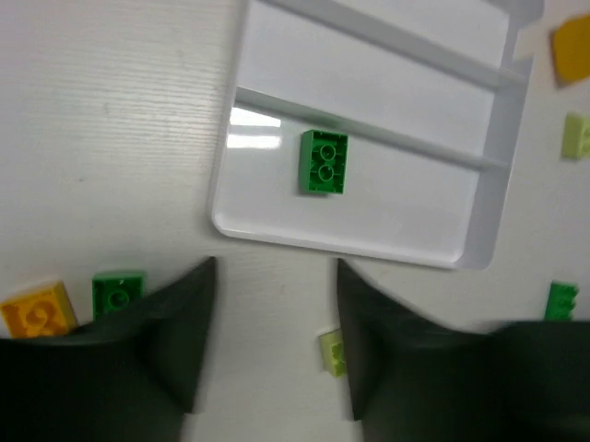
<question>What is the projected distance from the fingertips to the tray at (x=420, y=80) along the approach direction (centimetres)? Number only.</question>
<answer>23</answer>
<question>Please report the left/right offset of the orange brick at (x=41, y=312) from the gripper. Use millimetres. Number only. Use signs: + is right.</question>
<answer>-153</answer>
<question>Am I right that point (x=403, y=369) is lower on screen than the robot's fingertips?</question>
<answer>yes</answer>
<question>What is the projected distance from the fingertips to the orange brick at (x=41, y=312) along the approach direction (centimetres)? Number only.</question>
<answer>2</answer>
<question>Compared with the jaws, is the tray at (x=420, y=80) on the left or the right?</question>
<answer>right</answer>
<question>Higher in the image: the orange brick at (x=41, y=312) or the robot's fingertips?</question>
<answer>the robot's fingertips</answer>
